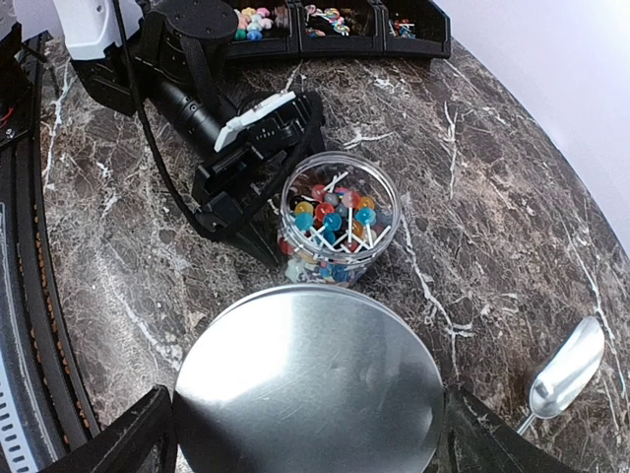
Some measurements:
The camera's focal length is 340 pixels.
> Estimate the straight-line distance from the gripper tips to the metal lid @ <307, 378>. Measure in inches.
0.5 in
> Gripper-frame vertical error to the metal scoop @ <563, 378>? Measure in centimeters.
Down 14.0 cm
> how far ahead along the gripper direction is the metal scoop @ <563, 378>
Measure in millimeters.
97 mm
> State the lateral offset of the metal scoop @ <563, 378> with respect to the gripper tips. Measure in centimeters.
Right 24.9 cm
